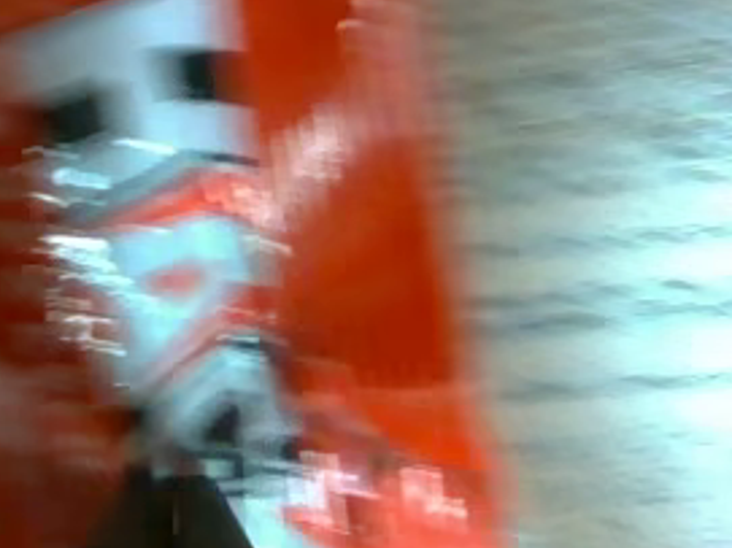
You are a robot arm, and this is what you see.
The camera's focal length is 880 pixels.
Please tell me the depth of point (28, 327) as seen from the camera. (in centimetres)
Point (28, 327) has a depth from the camera of 9.1 cm.

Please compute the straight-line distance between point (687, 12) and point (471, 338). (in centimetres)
The Euclidean distance from point (687, 12) to point (471, 338) measures 4.1 cm.

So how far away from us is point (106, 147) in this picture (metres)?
The distance between the lens and point (106, 147) is 0.083 m.

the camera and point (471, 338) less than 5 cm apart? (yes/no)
No.

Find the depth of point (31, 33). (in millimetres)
Point (31, 33) lies at roughly 77 mm from the camera.

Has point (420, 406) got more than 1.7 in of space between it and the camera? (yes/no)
Yes.

